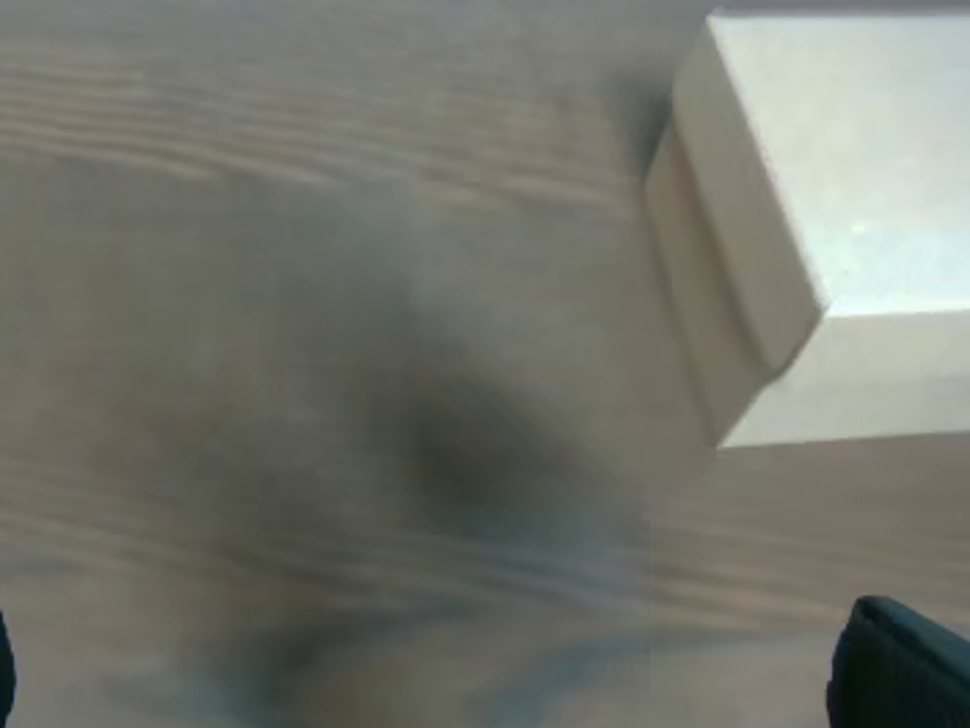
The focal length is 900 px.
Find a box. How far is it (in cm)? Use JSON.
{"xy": [968, 197], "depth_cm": 28.7}
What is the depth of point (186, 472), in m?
0.333
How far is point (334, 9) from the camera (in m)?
0.474
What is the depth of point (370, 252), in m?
0.390
